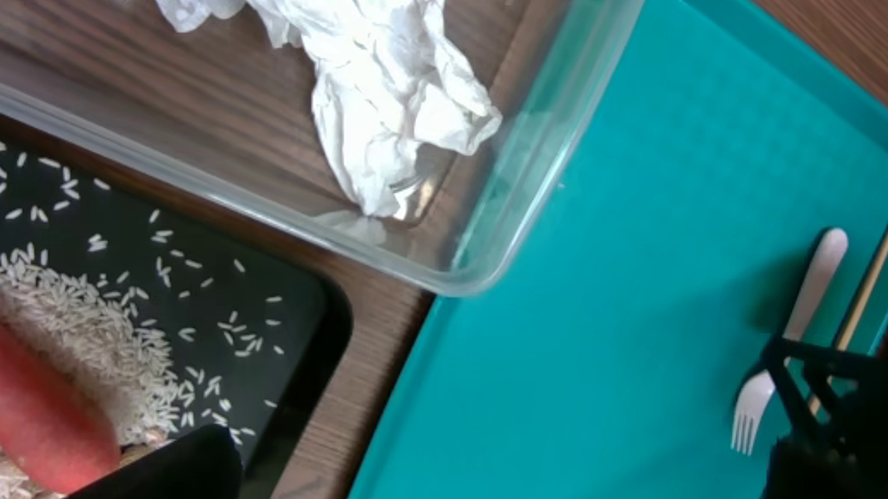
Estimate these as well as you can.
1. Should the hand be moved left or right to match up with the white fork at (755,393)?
The lateral correction needed for the white fork at (755,393) is to the right.
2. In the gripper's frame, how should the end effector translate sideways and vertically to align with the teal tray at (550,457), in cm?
Aligning the claw with the teal tray at (550,457) in the gripper's frame takes 2.7 cm to the right and 17.9 cm down.
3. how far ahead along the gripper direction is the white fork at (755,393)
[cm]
Projected onto the approach axis, the distance from the fingertips to the white fork at (755,393) comes to 21.8 cm.
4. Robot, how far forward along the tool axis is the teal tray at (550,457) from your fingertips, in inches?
The gripper's remaining advance to be level with the teal tray at (550,457) is 6.9 in.
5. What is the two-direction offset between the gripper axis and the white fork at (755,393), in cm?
The alignment correction needed for the white fork at (755,393) in gripper coordinates is 16.5 cm to the right and 16.7 cm down.
